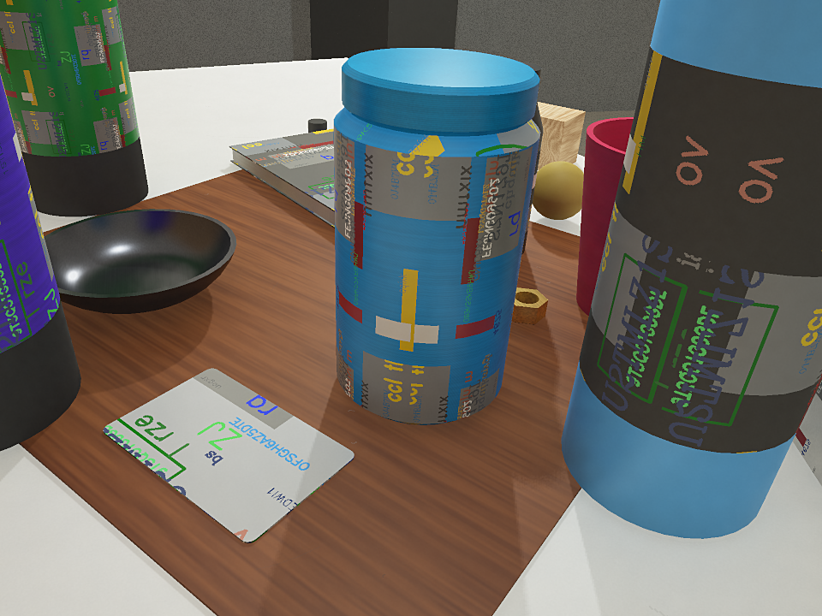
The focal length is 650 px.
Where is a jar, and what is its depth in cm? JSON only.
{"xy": [430, 227], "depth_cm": 21.5}
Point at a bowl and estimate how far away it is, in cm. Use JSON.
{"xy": [138, 259], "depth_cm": 36.8}
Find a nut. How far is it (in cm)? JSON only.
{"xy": [529, 306], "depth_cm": 33.3}
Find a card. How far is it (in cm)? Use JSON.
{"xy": [229, 452], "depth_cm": 24.8}
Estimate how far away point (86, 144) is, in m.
0.402
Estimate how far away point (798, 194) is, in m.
0.160
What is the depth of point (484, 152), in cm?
20.5
